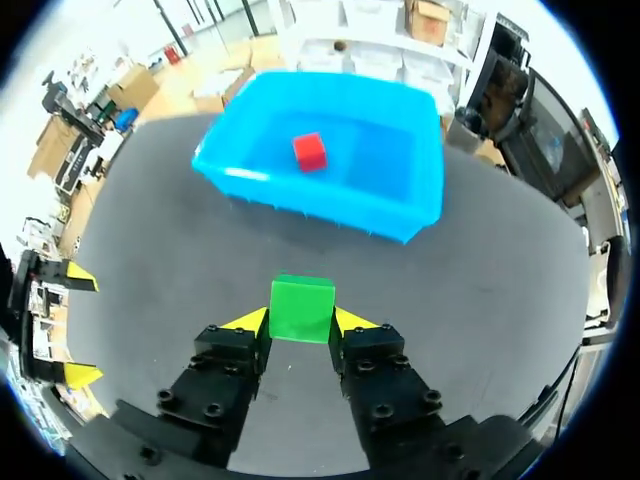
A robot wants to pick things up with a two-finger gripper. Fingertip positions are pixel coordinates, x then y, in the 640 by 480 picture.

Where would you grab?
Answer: [[289, 165], [333, 153]]

